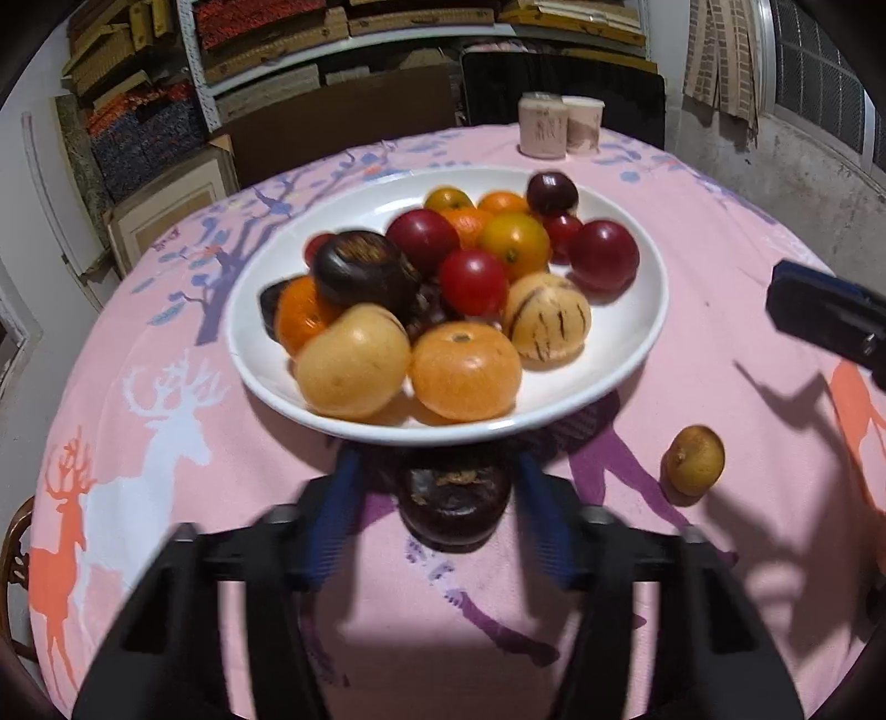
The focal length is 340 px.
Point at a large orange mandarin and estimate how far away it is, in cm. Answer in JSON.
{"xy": [465, 371], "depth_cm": 11.6}
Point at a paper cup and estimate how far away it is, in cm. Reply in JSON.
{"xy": [586, 111], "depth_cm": 33.1}
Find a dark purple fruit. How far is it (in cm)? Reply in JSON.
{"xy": [552, 193], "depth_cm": 17.6}
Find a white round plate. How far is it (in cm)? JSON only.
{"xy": [626, 328], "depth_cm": 14.6}
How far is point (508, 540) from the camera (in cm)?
11.1
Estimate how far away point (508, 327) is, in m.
0.14
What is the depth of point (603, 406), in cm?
13.9
